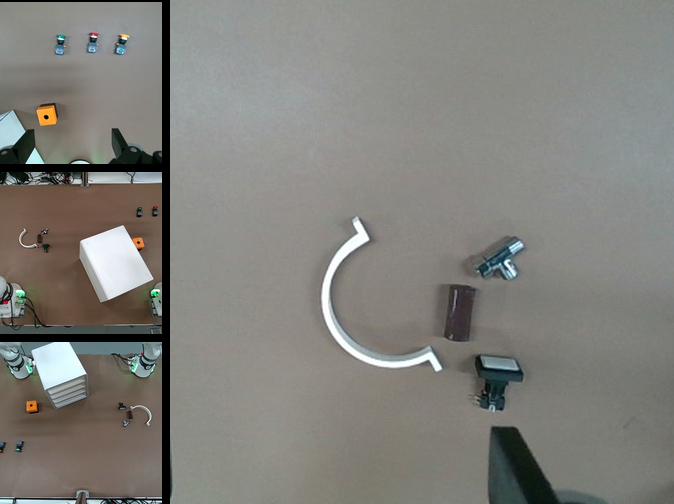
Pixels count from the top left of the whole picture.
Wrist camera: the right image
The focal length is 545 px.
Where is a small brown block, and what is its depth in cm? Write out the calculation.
Location: (459, 311)
Opposite edges: (456, 341), (463, 285)
Size in the image = √((463 - 456)² + (341 - 285)²) = 56 px
Actual size ≈ 6.4 cm
Distance = focal length · actual size / size in the image = 545 · 6.4 / 56 = 62.3 cm
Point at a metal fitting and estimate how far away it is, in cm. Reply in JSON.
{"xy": [502, 258], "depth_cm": 61.0}
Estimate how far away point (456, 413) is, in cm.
65.9
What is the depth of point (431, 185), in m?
0.618
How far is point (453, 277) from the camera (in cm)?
63.4
